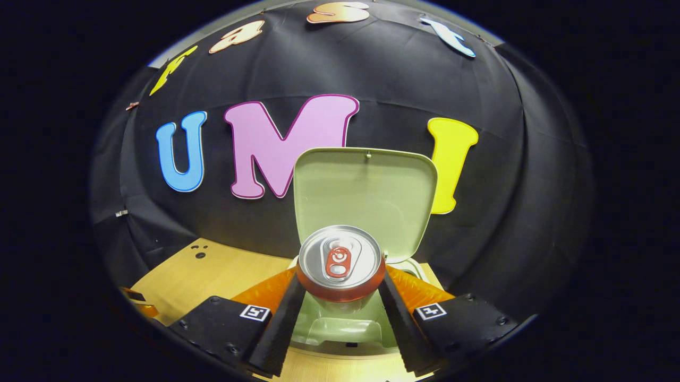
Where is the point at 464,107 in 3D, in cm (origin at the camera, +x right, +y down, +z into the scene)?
(31.6, -25.4, 29.0)

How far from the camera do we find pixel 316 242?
11.2 centimetres

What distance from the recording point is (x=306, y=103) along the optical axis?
32.5cm

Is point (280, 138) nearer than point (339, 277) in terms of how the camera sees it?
No

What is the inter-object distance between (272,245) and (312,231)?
383 mm

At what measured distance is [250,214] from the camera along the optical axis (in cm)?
47.0

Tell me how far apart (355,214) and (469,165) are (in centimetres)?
36.7

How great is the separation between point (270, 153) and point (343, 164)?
0.25 m

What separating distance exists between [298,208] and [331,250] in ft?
0.47

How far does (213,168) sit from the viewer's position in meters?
0.40

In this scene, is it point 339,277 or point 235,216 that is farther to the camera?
point 235,216

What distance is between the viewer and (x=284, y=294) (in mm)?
87

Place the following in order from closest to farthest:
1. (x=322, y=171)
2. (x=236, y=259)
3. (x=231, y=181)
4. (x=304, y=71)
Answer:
(x=322, y=171) → (x=304, y=71) → (x=231, y=181) → (x=236, y=259)

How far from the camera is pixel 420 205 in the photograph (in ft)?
0.72

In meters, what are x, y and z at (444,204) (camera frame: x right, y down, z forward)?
(0.289, 0.028, 0.407)

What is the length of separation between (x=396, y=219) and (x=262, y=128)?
0.37 meters

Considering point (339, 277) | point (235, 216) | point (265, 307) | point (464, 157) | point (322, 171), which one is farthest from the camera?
point (235, 216)

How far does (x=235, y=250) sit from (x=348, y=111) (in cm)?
74.5

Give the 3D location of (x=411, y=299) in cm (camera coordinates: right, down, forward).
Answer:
(4.2, 7.0, 7.7)

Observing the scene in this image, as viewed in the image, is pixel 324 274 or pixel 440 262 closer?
pixel 324 274

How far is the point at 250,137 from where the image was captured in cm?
36.0

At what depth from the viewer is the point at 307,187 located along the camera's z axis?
0.749ft

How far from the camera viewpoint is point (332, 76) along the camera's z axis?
0.968ft
